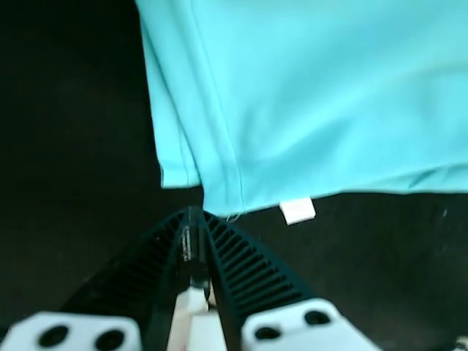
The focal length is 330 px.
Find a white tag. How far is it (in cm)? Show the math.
Location: (297, 210)
Edges: (283, 214), (313, 206)
Size in the image = √((313 - 283)² + (214 - 206)²) = 31 px
Actual size ≈ 1.7 cm
Depth = focal length · actual size / size in the image = 330 · 1.7 / 31 = 18.1 cm
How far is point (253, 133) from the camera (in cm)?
16.7
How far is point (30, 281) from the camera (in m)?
0.211
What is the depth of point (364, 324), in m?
0.209
